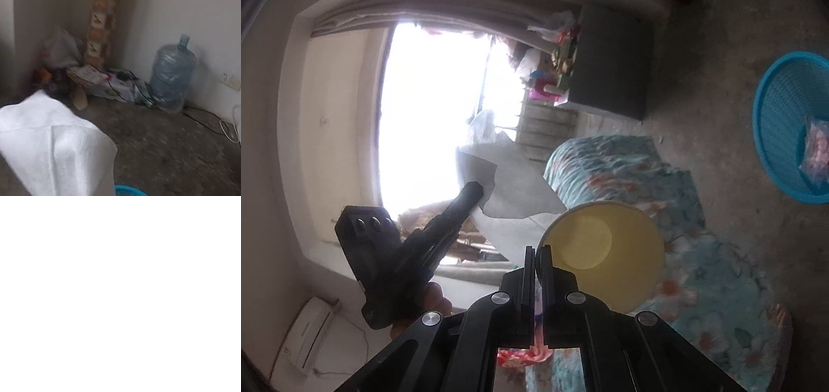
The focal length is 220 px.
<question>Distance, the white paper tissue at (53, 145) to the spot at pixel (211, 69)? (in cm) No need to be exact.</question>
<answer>About 148 cm.</answer>
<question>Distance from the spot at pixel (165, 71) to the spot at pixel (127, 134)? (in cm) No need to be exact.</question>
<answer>Estimated: 46 cm.</answer>
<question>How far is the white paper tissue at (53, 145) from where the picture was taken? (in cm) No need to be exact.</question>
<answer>Looks like 13 cm.</answer>
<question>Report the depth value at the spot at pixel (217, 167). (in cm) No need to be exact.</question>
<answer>Its depth is about 110 cm.</answer>
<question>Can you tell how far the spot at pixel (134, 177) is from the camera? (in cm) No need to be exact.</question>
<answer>91 cm or so.</answer>
